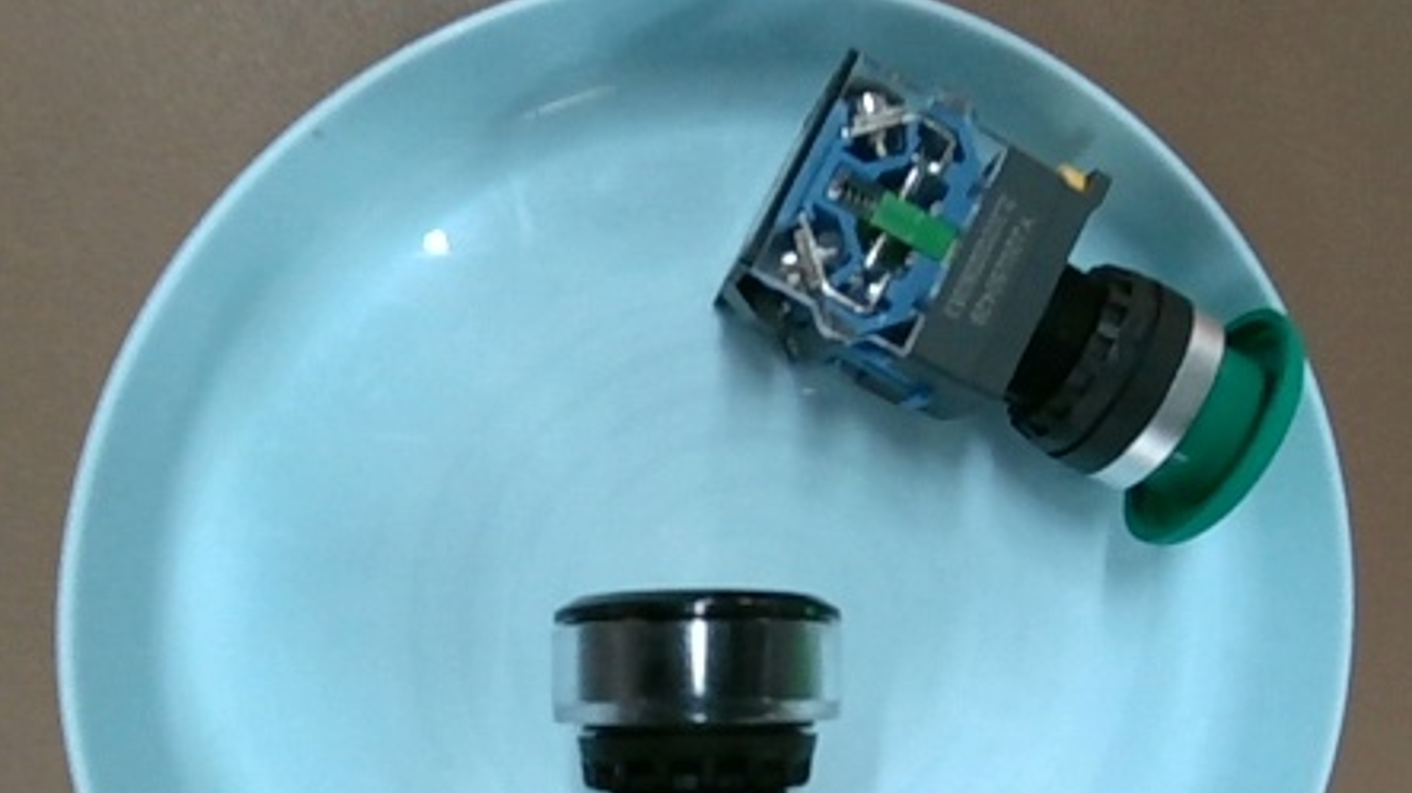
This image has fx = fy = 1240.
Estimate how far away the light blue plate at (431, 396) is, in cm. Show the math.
True size ≈ 18.1 cm
Edge pixels: (65, 556), (1350, 567)
Size in pixels = √((1350 - 65)² + (567 - 556)²) = 1285 px
Distance = focal length · true size / size in pixels = 1240 · 18.1 / 1285 = 17.5 cm
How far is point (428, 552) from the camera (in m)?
0.18
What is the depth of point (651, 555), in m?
0.19
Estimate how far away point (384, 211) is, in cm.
17.0
